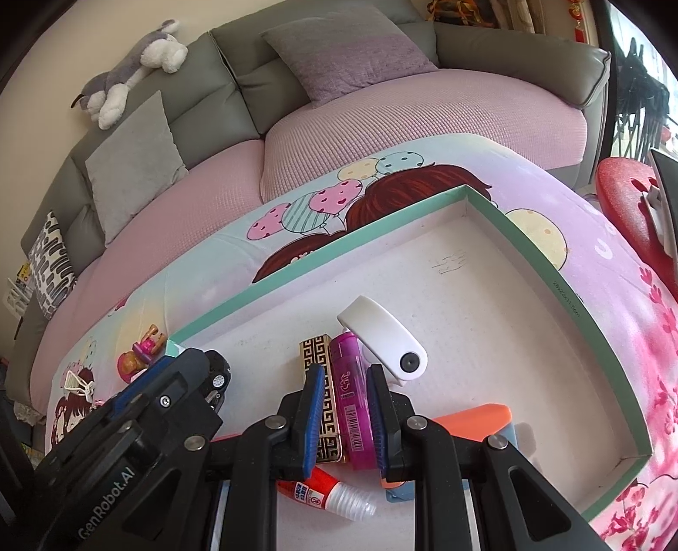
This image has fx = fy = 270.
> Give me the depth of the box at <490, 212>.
approximately 17.0 centimetres
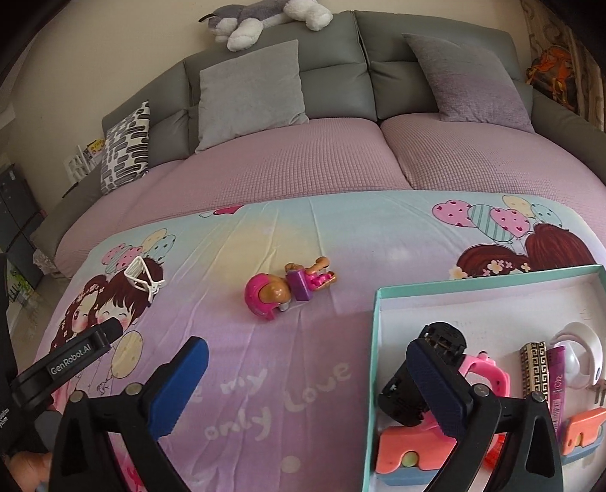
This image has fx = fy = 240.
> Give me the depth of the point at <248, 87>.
approximately 66.0 centimetres
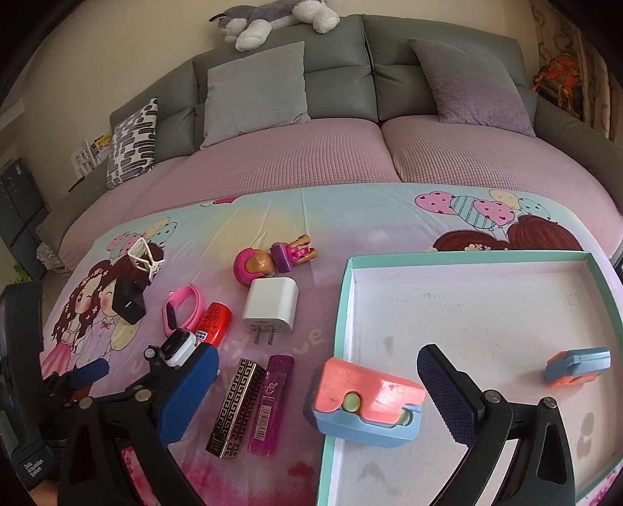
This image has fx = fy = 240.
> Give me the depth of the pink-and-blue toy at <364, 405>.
approximately 10.8 centimetres
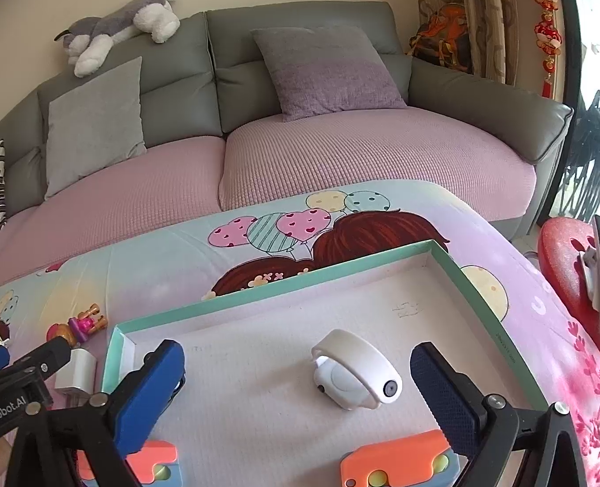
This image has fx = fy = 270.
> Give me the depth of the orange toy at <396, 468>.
approximately 10.3 centimetres
